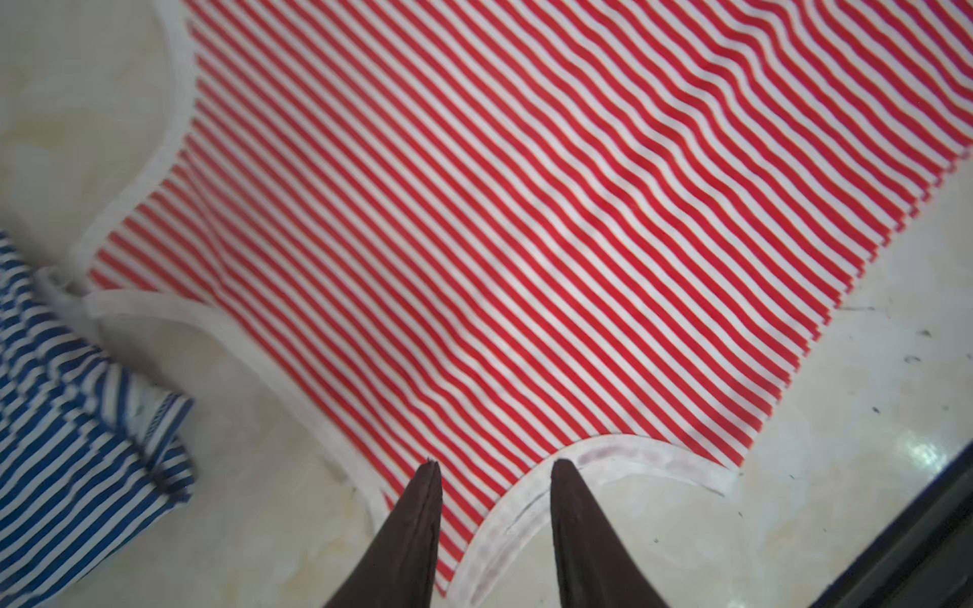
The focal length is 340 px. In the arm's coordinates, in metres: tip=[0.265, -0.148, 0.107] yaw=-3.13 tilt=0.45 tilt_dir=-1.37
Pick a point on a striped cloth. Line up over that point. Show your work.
Striped cloth: at (96, 473)
Going straight down, the gripper lands at: (502, 385)
Error right in the picture ≈ -0.227 m
Error up in the picture ≈ -0.045 m
Picture right, in the arm's axes = (cos(yaw), sin(yaw)) = (cos(-3.13), sin(-3.13)) = (-1.000, -0.012)
Picture up, in the arm's axes = (-sin(yaw), cos(yaw)) = (0.012, -1.000)
Move = error right × picture right + error up × picture up = -0.227 × (-1.000, -0.012) + (-0.045) × (0.012, -1.000) = (0.226, 0.048) m
Target = tip + move = (0.265, -0.148) + (0.226, 0.048) = (0.491, -0.100) m
Length of the move = √(0.226² + 0.048²) = 0.231 m
Lined up before the move (within 0.02 m)? 0.231 ≥ 0.02, so no
